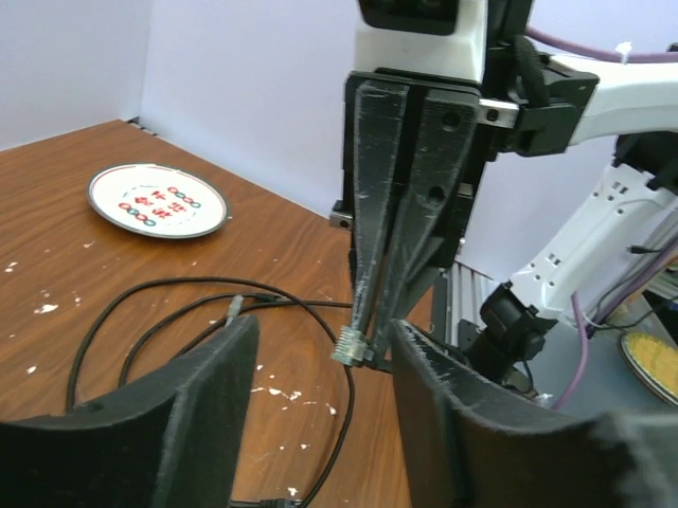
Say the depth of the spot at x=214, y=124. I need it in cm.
85.3 centimeters.

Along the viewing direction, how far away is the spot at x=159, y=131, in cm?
Approximately 89.1 centimeters.

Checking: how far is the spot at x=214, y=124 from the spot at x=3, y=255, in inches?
19.3 inches or so.

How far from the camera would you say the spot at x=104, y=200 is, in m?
I'd estimate 0.587 meters.

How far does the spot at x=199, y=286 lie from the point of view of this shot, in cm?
About 54.3 centimeters.

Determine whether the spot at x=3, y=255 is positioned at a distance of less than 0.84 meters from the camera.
Yes.

